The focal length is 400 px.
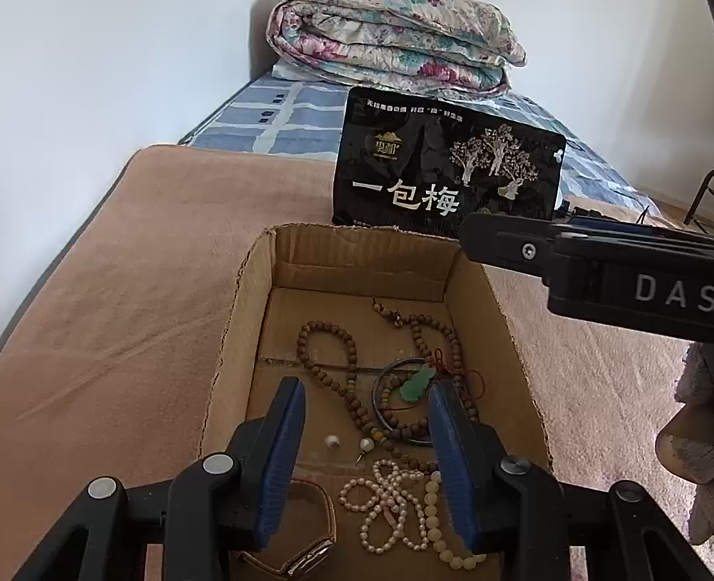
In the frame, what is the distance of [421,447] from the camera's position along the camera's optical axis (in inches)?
9.50

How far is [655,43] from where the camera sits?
117.5 centimetres

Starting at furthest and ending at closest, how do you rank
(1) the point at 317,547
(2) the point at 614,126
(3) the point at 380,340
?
1. (2) the point at 614,126
2. (3) the point at 380,340
3. (1) the point at 317,547

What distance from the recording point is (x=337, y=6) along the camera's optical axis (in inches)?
33.60

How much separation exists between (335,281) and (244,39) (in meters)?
0.879

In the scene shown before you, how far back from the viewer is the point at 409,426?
0.812ft

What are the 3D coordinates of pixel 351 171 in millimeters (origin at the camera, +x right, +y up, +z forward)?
(-5, 118, 383)

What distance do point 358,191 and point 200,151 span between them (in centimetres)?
27.3

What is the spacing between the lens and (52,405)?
21.4cm

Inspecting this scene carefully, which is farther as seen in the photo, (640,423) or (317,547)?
(640,423)

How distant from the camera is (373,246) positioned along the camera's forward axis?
1.047ft

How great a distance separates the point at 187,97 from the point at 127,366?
0.565 metres

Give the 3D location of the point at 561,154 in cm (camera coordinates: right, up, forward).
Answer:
(21.7, 14.5, 36.5)

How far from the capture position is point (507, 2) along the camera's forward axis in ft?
3.904

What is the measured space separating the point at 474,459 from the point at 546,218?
378 mm

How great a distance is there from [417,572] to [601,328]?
1.007 ft

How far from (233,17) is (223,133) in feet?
1.219

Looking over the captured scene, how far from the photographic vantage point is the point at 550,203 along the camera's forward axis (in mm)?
382

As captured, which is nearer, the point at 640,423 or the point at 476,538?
the point at 476,538

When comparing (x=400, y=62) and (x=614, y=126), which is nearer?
(x=400, y=62)

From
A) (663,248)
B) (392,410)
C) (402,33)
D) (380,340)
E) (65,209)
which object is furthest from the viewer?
(402,33)

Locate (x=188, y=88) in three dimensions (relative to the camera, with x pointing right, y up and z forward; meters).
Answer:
(-0.310, 0.370, 0.612)

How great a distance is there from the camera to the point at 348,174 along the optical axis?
1.260ft
